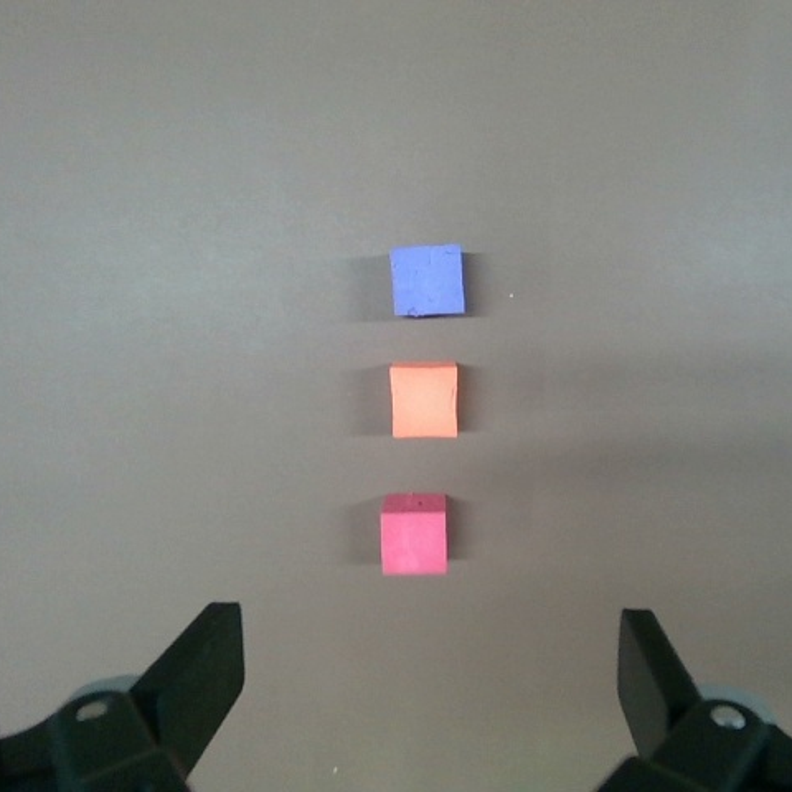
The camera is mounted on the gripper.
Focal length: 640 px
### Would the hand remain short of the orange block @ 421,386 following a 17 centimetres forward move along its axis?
Yes

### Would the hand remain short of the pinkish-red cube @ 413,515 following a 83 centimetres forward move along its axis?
No

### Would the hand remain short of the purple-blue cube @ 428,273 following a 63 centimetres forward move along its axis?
No

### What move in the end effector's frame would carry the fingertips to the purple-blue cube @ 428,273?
It's 2.9 centimetres left, 14.0 centimetres up and 40.7 centimetres forward in the gripper's frame.

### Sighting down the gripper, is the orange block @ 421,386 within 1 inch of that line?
No

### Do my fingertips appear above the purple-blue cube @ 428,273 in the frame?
No.

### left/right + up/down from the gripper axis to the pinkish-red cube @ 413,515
The in-plane displacement from the gripper axis to the pinkish-red cube @ 413,515 amounts to 4.4 centimetres left and 7.8 centimetres down.

